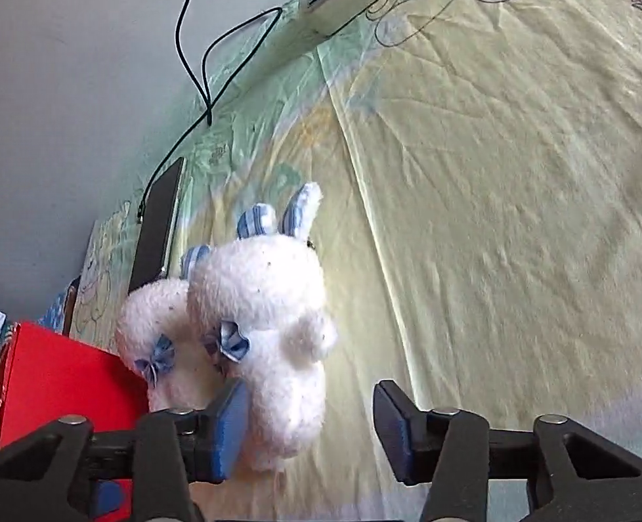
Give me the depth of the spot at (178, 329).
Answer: 0.308 metres.
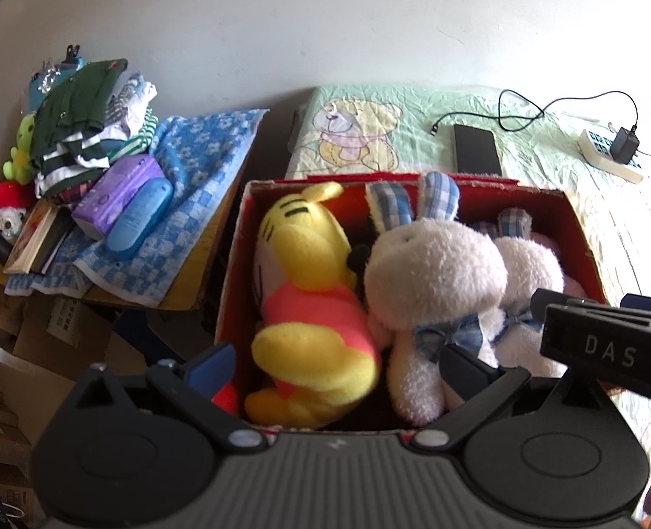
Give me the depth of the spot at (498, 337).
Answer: 0.180 metres.
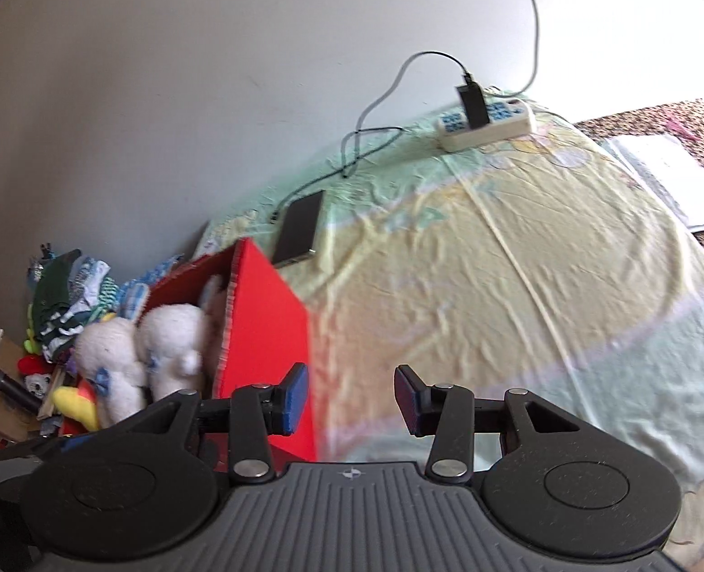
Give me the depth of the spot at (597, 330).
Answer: 0.234 metres.
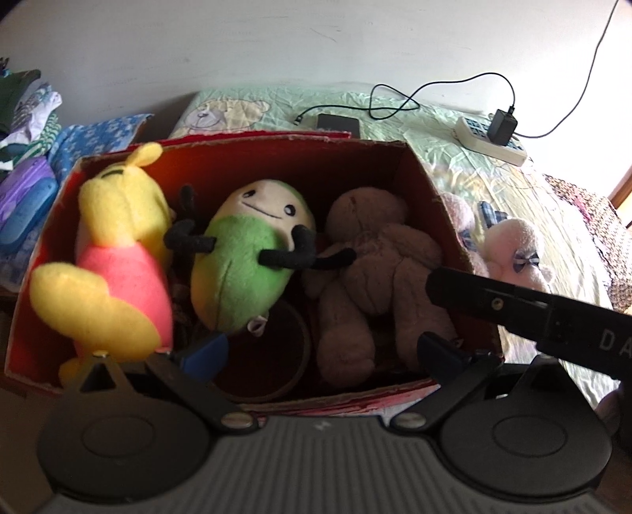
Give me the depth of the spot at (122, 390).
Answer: 0.062 metres.
